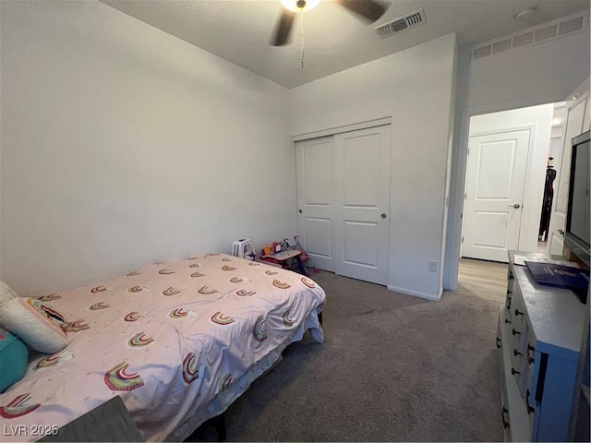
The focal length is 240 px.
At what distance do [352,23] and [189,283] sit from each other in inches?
101

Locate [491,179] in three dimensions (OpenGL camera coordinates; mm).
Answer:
(3073, 658, -3750)

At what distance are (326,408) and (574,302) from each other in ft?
4.36

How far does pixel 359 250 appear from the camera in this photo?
3.18m

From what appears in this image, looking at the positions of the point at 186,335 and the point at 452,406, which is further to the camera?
the point at 452,406

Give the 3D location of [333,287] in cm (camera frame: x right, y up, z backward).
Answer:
(48, -83, -303)

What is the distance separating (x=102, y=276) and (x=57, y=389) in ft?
4.44

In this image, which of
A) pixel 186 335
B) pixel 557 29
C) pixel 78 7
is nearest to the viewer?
pixel 186 335

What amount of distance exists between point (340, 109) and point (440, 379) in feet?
9.47

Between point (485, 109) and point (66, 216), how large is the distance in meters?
3.90

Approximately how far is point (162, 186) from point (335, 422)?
230 cm

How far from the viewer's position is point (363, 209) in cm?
306

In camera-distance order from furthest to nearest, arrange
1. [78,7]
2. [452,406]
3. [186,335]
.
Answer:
[78,7] > [452,406] > [186,335]

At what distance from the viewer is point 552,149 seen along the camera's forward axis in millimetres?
5270

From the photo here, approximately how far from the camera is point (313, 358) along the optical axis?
5.87 feet

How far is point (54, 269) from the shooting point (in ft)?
5.77

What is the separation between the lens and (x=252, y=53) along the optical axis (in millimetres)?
2582

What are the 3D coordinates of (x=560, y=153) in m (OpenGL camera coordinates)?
(2.24, 0.57, -2.02)

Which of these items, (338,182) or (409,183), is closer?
(409,183)

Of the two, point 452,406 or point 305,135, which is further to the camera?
point 305,135

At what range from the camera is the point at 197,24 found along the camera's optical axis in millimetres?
2121

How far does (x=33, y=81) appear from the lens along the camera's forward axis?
5.34ft

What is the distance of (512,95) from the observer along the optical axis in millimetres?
2338
